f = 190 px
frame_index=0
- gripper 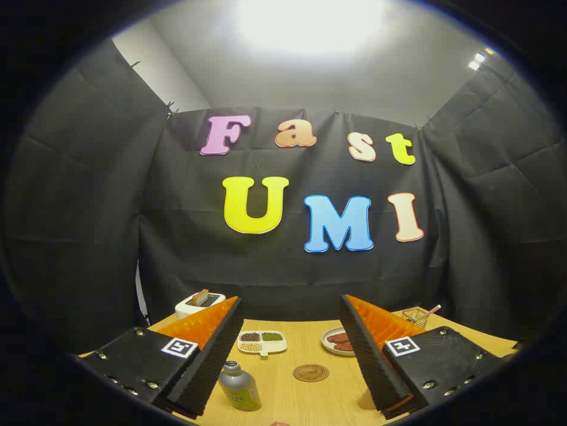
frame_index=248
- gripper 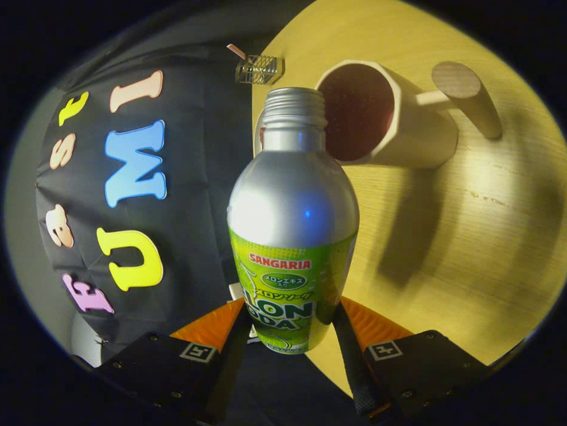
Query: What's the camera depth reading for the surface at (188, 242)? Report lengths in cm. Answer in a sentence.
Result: The surface at (188, 242) lies at roughly 67.0 centimetres from the camera.
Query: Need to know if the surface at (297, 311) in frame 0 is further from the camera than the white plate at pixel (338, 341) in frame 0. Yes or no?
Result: yes
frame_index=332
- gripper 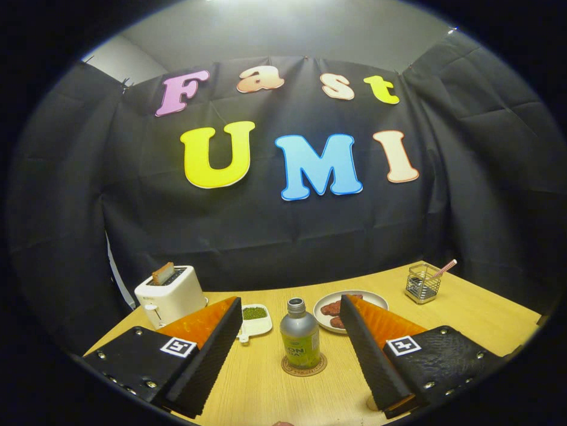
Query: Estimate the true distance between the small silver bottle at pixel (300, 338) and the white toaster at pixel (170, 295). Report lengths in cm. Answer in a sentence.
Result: The Euclidean distance from the small silver bottle at pixel (300, 338) to the white toaster at pixel (170, 295) measures 31.9 centimetres.
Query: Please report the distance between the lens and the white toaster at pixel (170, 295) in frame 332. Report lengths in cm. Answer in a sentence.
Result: The range from the camera to the white toaster at pixel (170, 295) in frame 332 is 34.9 centimetres.
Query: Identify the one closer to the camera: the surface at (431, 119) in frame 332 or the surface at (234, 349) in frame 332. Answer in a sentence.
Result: Comparing how far the surface at (431, 119) in frame 332 and the surface at (234, 349) in frame 332 are from the camera, the nearer is the surface at (234, 349) in frame 332.
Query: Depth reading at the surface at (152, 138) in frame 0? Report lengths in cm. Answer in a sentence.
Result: The z-distance from the camera to the surface at (152, 138) in frame 0 is 88.7 centimetres.
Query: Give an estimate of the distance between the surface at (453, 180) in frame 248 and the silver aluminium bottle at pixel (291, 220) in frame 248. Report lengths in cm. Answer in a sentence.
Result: The real-world distance between the surface at (453, 180) in frame 248 and the silver aluminium bottle at pixel (291, 220) in frame 248 is approximately 14.8 centimetres.
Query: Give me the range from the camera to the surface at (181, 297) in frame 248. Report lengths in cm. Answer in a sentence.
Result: The estimated depth of the surface at (181, 297) in frame 248 from the camera is 67.8 centimetres.
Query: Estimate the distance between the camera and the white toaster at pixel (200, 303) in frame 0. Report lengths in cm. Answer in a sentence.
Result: Looking through the camera, the white toaster at pixel (200, 303) in frame 0 is about 51.8 centimetres away.
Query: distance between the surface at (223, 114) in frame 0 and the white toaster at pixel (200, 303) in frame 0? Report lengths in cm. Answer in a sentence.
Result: Going straight from the surface at (223, 114) in frame 0 to the white toaster at pixel (200, 303) in frame 0 covers 119.5 centimetres.
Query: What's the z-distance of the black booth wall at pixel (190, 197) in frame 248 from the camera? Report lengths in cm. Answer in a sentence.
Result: The estimated depth of the black booth wall at pixel (190, 197) in frame 248 from the camera is 64.6 centimetres.
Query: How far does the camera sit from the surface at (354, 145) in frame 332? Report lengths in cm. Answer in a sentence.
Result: The picture puts the surface at (354, 145) in frame 332 at a depth of 74.9 centimetres.
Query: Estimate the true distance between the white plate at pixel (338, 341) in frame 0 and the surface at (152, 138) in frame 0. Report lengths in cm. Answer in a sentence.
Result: The distance from the white plate at pixel (338, 341) in frame 0 to the surface at (152, 138) in frame 0 is 145.0 centimetres.
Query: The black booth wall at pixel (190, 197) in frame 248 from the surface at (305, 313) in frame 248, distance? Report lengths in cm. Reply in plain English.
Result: Straight-line distance, the black booth wall at pixel (190, 197) in frame 248 to the surface at (305, 313) in frame 248: 66.9 centimetres.
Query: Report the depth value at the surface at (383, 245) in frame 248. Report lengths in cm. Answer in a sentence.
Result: Seen from the camera, the surface at (383, 245) in frame 248 lies at a depth of 19.0 centimetres.
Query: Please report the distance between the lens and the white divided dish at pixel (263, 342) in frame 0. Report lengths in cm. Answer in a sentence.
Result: The camera is separated from the white divided dish at pixel (263, 342) in frame 0 by 48.4 centimetres.
